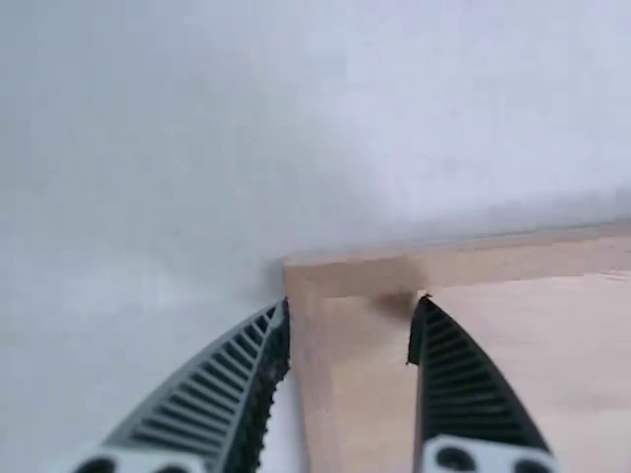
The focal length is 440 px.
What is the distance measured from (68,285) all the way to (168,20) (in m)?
0.083

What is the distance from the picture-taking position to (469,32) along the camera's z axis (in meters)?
0.119

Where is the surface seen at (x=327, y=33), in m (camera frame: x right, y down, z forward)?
(0.003, -0.054, 0.118)

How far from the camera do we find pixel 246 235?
5.28 inches

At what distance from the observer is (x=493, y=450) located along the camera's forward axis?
0.076 metres

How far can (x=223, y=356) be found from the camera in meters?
0.102

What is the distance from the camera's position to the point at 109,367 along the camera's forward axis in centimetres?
14.6

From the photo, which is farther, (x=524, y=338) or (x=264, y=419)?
(x=524, y=338)

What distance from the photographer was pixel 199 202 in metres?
0.131

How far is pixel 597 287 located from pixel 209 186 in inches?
4.80

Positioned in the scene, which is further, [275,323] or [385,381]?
[385,381]

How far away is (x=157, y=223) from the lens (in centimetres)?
13.2

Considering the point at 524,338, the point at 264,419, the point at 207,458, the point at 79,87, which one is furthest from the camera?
the point at 524,338

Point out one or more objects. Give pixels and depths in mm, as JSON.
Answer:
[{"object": "tray", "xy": [473, 260], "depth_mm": 133}]

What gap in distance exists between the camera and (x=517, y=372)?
0.147 metres

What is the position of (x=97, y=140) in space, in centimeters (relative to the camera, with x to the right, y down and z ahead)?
(-6.1, -2.7, 12.5)

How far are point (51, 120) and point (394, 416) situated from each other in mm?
139

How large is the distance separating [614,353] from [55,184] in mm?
180
